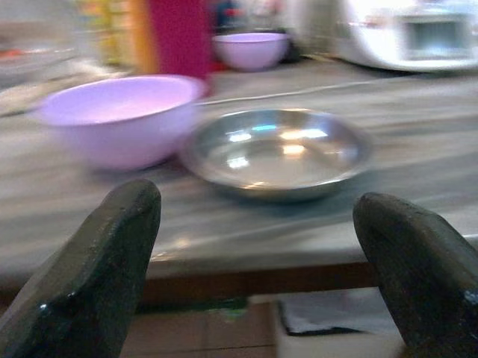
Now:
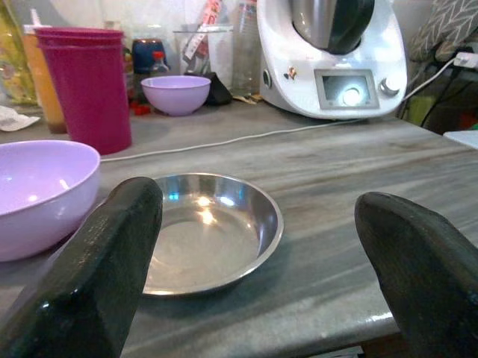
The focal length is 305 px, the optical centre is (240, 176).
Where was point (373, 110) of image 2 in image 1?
[463, 59]
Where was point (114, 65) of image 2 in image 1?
[200, 11]
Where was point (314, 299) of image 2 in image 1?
hidden
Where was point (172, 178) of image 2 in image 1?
[258, 113]
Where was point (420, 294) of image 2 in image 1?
on the gripper
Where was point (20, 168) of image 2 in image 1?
[125, 99]
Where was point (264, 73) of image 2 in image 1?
[341, 26]
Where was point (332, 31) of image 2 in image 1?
out of view
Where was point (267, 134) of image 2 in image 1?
[343, 85]
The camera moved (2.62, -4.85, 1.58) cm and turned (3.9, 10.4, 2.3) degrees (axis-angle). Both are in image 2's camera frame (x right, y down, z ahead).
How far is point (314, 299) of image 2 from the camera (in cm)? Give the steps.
Match in image 1: hidden, so can't triangulate
Estimated depth ≈ 21.2 cm
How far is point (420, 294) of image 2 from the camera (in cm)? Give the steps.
Match in image 1: it moves with the camera, so can't triangulate
Estimated depth ≈ 7.0 cm
